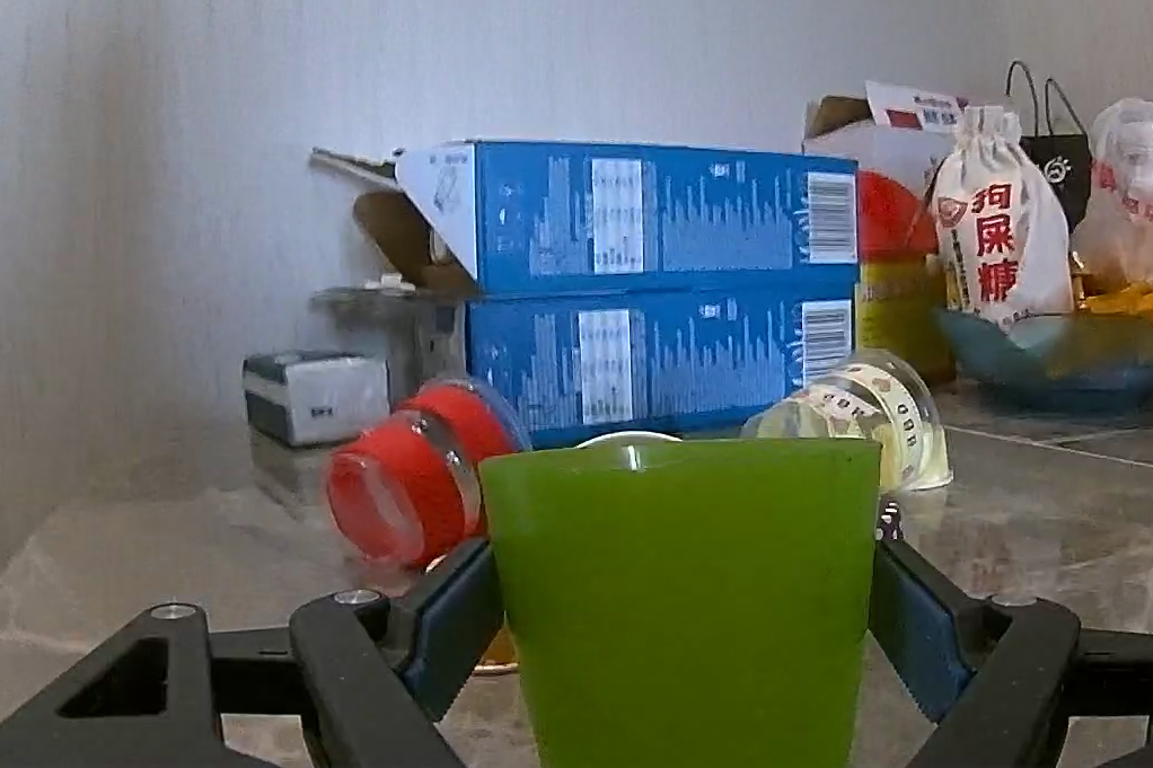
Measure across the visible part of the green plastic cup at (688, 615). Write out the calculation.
True size: about 5.8 cm
Edges: (506, 618), (868, 614)
Size in the image = sqrt((868 - 506)^2 + (618 - 614)^2) = 362 px
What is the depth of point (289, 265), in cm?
69.9
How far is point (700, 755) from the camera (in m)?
0.126
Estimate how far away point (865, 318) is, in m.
0.702
